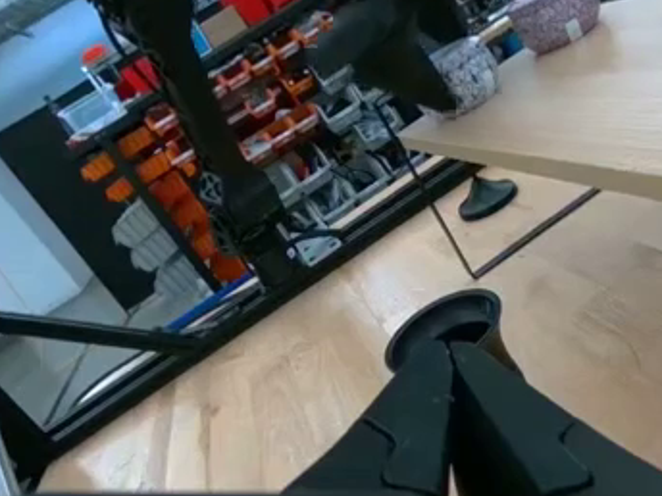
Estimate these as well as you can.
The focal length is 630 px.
What's the distance to the spot at column 609, row 471 from the camera position in centimetres? Just the number.
5.9
Figure out whether the spot at column 172, row 233 or the spot at column 628, row 256 is nearer the camera.
spot at column 628, row 256
Along the viewing direction, how far away is the spot at column 191, row 189 in centimetres? Just the number.
286.1
